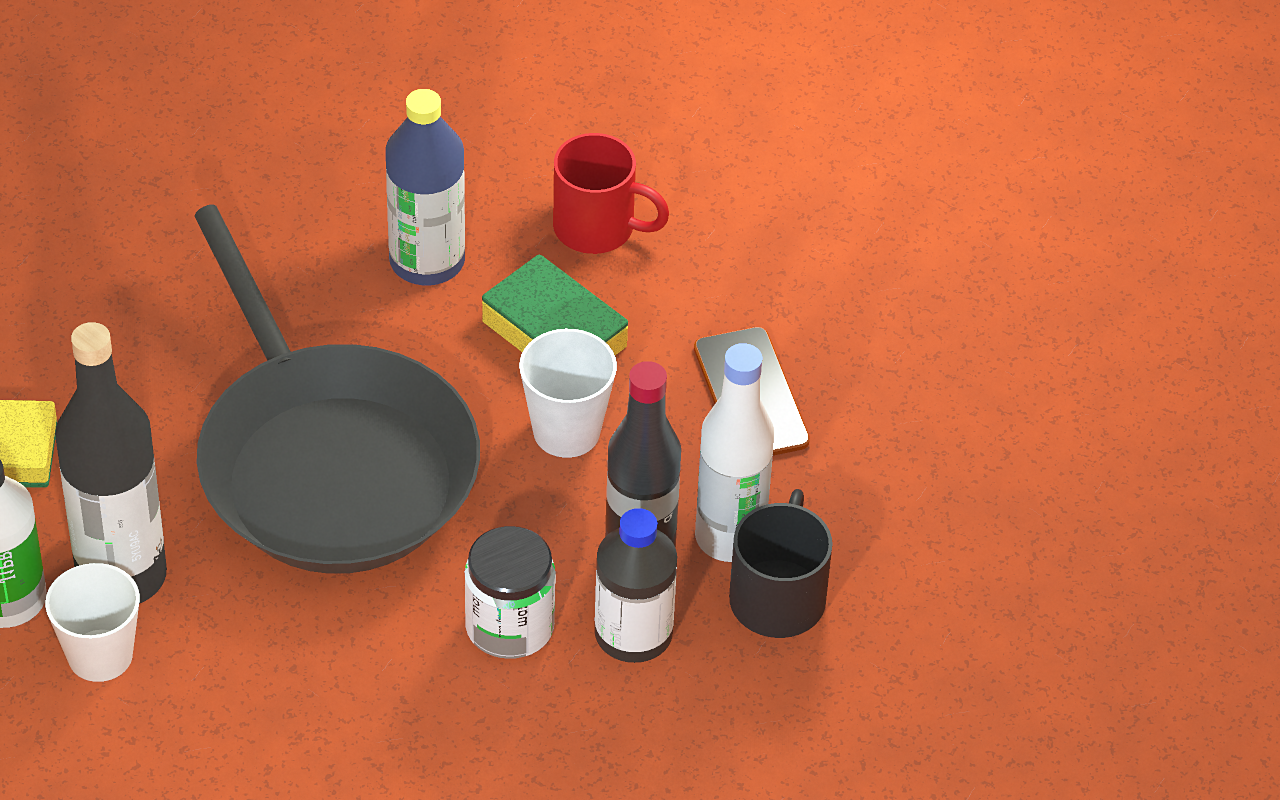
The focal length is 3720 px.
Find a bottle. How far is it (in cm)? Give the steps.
Pixel: (109, 469)
Edges: (60, 469), (153, 458)
Size in pixels = sqrt((153 - 60)^2 + (469 - 458)^2) = 94 px
True size: about 7.4 cm
Distance = focal length * true size / size in pixels = 3720 * 7.4 / 94 = 292.9 cm
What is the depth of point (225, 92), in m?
3.478
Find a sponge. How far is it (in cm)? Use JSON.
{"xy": [549, 307], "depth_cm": 327.2}
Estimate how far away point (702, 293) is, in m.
3.334
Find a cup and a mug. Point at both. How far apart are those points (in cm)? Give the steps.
Cup: pixel (567, 389), depth: about 322.7 cm
Mug: pixel (780, 568), depth: about 313.2 cm
Offset across the image: about 23.6 cm
Depth offset = 322.7 - 313.2 = 9.5 cm
Total distance = sqrt(offset across the image^2 + depth offset^2) = sqrt(23.6^2 + 9.5^2) = 25.4 cm
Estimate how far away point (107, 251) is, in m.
3.346
